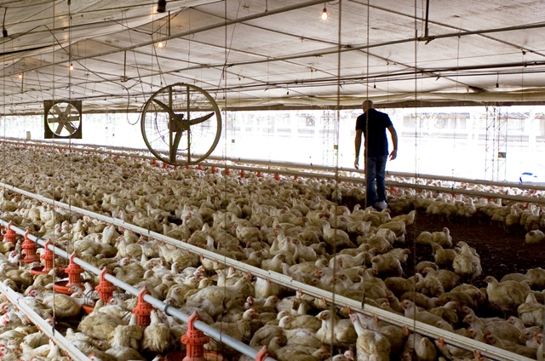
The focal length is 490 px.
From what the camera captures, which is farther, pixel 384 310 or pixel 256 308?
pixel 256 308

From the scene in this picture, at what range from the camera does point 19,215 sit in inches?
304

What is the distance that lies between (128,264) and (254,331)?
2083 mm

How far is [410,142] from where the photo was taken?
68.9 feet

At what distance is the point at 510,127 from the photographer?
19844mm

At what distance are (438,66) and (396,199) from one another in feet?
7.80

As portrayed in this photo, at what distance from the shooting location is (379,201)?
22.3 feet

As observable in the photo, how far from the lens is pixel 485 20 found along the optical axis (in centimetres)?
531

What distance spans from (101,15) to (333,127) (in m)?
13.5

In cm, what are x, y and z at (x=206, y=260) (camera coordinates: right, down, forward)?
(-61, 73, 452)

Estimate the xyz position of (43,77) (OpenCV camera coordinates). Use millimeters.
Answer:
(-6670, -3018, 14312)

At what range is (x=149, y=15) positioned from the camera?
17.0ft

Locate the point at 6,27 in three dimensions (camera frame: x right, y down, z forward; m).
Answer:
(-2.57, -1.48, 4.73)

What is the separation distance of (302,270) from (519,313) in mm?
1661

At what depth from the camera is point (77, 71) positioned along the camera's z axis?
501 inches

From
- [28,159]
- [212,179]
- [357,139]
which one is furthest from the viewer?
[28,159]

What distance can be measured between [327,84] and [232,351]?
23.8ft

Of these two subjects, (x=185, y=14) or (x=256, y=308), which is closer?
(x=256, y=308)

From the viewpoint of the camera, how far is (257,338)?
3137 mm

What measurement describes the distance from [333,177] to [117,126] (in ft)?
78.0

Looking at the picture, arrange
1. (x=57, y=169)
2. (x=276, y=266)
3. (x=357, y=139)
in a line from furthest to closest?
(x=57, y=169), (x=357, y=139), (x=276, y=266)

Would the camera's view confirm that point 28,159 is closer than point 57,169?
No

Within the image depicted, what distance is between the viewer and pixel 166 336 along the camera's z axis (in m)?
3.28
